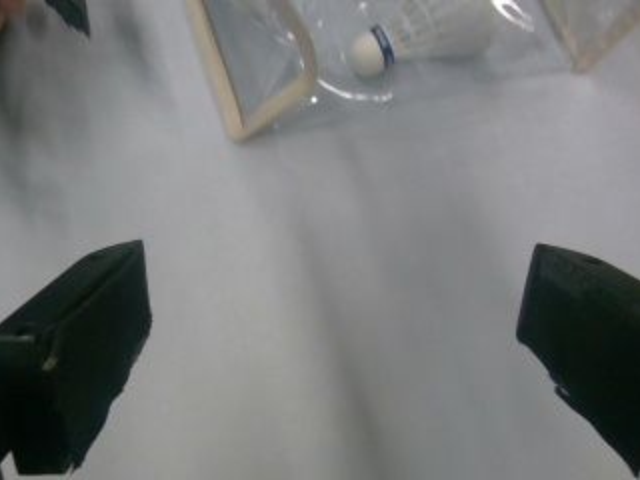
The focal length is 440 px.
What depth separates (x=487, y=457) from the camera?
241 mm

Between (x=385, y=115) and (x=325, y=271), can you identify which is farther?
(x=385, y=115)

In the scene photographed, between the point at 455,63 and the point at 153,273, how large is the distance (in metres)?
0.236

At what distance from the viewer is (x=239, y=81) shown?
275 mm

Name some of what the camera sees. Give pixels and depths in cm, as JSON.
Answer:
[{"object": "white shuttlecock", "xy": [427, 37], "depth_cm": 29.7}]

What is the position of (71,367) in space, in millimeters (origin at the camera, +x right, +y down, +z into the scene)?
(-37, 19, 62)

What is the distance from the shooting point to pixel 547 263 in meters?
0.086

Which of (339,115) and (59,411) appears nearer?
(59,411)

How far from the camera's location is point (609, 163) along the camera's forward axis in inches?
11.43

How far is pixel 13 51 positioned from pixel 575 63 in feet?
1.217

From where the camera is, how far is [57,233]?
245mm

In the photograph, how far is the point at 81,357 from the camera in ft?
0.211

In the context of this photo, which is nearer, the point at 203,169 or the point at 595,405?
the point at 595,405

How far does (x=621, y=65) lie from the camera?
12.12 inches

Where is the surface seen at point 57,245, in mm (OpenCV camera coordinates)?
(-154, 3, 243)

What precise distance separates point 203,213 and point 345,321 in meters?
0.105

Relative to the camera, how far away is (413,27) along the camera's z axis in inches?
11.71

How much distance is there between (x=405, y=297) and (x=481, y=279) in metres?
0.047
